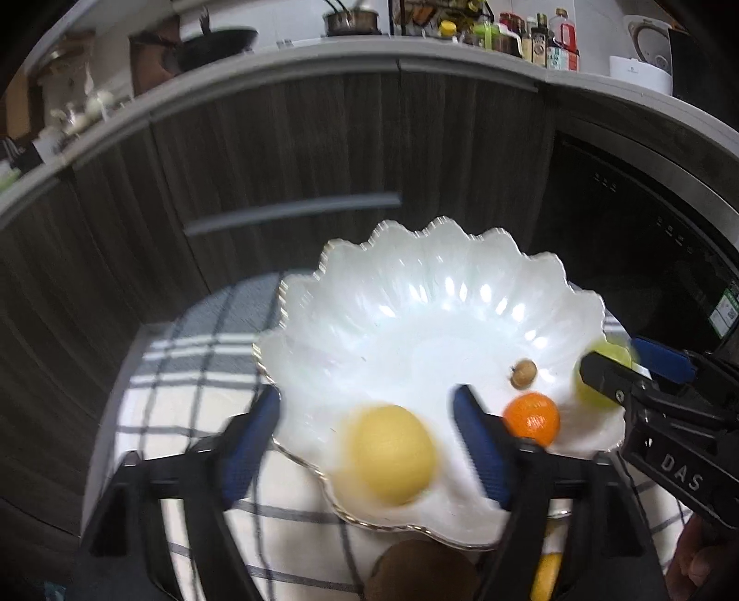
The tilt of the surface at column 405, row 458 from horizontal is 18°.
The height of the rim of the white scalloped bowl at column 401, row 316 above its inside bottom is 65 millimeters.
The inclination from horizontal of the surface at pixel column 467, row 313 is 23°.
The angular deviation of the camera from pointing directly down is 48°.
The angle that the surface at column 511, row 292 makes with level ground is 49°.
